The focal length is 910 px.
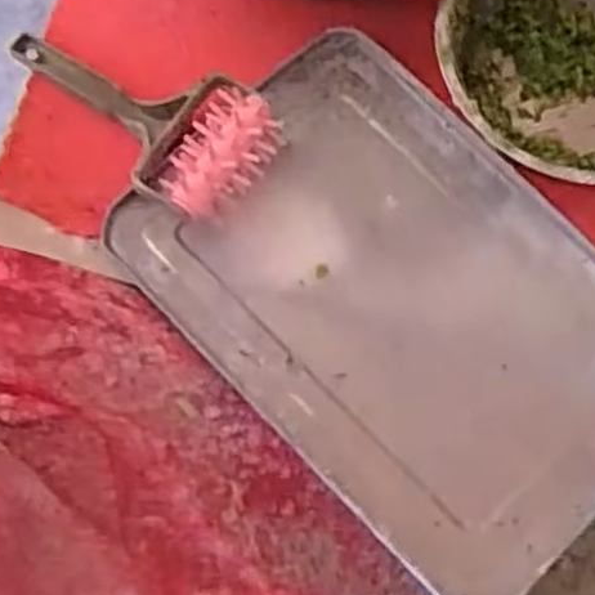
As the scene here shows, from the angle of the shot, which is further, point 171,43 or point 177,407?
point 171,43

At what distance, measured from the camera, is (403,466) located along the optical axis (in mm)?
546

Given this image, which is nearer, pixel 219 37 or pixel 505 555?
pixel 505 555

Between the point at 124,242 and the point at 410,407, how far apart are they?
211 millimetres

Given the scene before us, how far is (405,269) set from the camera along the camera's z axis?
601 mm

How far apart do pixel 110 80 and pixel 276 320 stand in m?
0.209

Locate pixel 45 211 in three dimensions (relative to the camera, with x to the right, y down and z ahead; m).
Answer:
(-0.164, -0.056, 0.596)

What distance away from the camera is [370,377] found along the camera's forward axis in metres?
0.567

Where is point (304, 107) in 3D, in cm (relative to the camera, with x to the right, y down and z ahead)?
(0.5, -13.1, 62.7)

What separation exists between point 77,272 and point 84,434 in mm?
109

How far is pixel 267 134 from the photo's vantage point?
1.888 feet

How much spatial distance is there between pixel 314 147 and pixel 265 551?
27.2cm

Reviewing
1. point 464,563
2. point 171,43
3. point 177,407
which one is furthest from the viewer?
point 171,43

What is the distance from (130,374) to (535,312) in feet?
0.854

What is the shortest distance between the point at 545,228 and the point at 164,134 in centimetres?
25.7

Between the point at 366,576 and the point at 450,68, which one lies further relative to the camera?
the point at 366,576

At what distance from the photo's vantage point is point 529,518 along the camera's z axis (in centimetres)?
53.1

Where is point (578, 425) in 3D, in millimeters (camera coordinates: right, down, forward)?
(172, 78, 557)

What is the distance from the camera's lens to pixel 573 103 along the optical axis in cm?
63.1

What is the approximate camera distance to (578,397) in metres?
0.567

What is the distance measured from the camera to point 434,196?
24.15 inches

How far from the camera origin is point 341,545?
65.1 centimetres

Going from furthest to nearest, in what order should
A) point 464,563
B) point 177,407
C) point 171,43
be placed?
point 171,43 → point 177,407 → point 464,563
